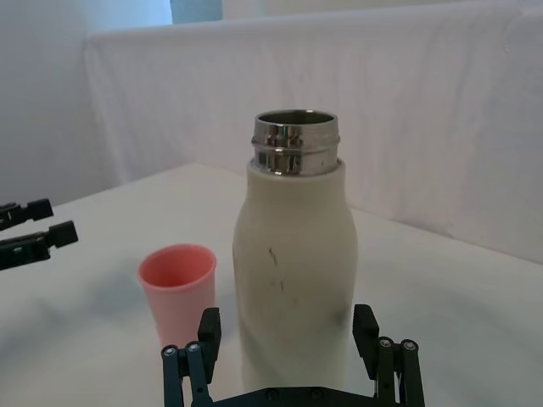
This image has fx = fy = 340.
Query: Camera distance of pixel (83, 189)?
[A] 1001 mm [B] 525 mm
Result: [A] 1001 mm
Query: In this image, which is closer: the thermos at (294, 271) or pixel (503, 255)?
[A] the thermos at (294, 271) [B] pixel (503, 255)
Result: [A] the thermos at (294, 271)
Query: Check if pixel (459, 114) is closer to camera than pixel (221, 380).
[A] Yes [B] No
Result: [B] No
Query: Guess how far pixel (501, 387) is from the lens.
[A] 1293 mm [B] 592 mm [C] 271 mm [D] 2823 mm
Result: [C] 271 mm
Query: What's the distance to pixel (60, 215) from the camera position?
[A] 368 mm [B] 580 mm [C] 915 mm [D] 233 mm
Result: [B] 580 mm
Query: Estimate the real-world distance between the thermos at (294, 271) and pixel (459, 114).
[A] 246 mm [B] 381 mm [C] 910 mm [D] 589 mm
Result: [B] 381 mm
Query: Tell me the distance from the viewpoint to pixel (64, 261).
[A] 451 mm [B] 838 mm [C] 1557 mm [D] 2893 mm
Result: [A] 451 mm
